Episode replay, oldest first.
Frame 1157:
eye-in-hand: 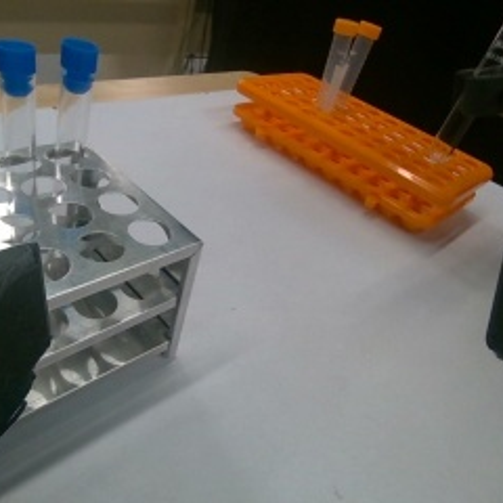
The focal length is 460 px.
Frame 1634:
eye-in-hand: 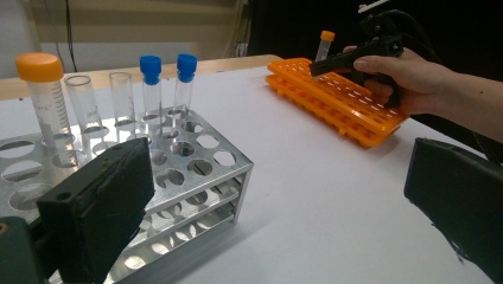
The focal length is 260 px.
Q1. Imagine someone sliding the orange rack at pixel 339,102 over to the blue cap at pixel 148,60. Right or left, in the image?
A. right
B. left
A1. B.

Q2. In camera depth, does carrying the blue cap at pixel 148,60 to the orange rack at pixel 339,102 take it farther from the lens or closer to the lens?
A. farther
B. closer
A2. A.

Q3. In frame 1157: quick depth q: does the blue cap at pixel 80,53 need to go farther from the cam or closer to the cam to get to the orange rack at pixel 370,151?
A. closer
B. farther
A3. B.

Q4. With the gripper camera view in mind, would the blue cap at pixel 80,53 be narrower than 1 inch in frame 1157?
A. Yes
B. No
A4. A.

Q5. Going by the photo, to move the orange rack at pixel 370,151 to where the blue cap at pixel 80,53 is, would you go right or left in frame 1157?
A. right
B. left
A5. B.

